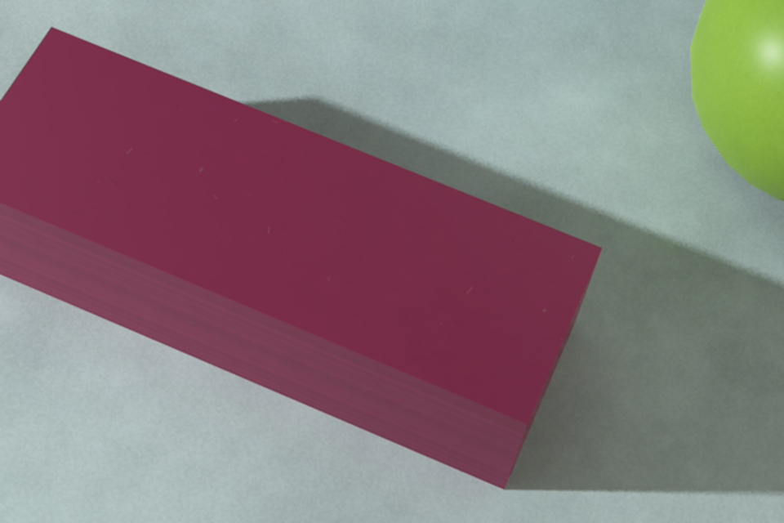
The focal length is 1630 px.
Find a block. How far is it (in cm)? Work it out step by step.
Location: (284, 255)
Edges: (221, 367), (320, 135)
Apparent size = √((320 − 221)² + (367 − 135)²) = 252 px
True size ≈ 5.8 cm
Distance = focal length × true size / apparent size = 1630 × 5.8 / 252 = 37.5 cm
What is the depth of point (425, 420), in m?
0.36
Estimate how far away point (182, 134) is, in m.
0.37
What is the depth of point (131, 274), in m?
0.36
